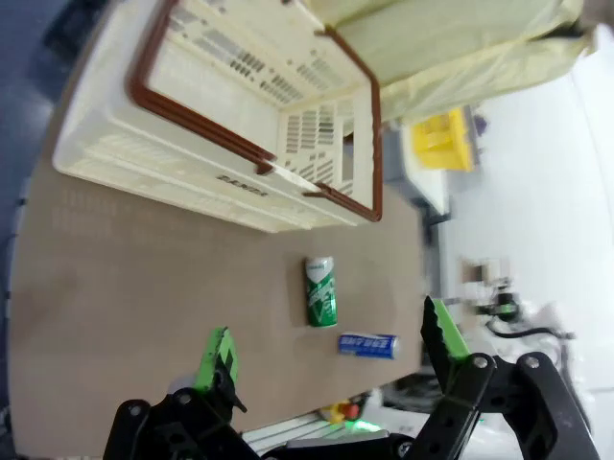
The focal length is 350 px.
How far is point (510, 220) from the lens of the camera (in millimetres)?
3839

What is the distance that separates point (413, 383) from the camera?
108.57 inches

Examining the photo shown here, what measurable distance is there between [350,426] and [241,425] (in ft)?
2.010

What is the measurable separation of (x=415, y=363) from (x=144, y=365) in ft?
3.209

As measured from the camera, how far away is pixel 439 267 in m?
4.409

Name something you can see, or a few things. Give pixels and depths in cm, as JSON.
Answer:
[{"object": "green can", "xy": [321, 290], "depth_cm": 63.6}, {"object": "basket", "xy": [174, 172], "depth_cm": 32.3}, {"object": "blue can", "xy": [369, 343], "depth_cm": 69.6}]

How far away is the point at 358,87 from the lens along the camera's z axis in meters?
0.533

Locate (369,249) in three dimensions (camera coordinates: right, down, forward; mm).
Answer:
(161, 36, 898)

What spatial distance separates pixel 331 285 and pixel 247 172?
37.8 centimetres

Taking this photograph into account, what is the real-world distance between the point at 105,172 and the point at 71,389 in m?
0.247

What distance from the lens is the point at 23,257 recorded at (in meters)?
0.276

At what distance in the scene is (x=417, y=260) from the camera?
119.4cm

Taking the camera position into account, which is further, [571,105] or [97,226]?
[571,105]

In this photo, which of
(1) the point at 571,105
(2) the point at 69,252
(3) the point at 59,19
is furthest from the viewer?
(1) the point at 571,105

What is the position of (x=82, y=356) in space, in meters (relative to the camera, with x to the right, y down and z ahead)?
(-0.255, 0.136, 0.320)

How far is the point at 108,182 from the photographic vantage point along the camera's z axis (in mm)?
353

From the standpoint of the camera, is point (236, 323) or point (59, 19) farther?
point (59, 19)

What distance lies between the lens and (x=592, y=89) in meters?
3.123
